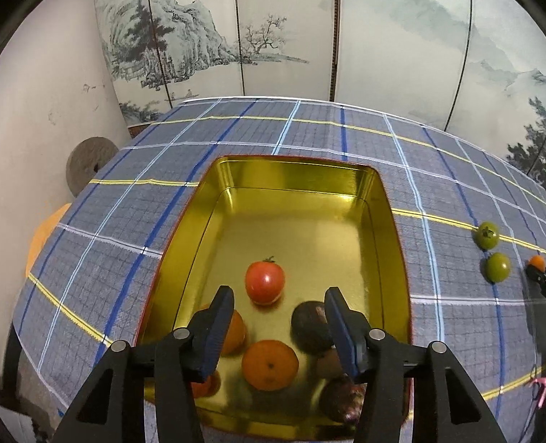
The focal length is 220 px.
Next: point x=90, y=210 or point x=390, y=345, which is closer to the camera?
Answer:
Point x=390, y=345
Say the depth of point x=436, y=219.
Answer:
Approximately 8.8 in
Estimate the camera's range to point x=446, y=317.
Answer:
Approximately 5.8 in
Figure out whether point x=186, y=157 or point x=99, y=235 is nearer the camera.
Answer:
Point x=99, y=235
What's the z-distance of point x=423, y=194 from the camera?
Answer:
Approximately 10.0 in
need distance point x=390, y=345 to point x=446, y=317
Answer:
Approximately 6.1 in
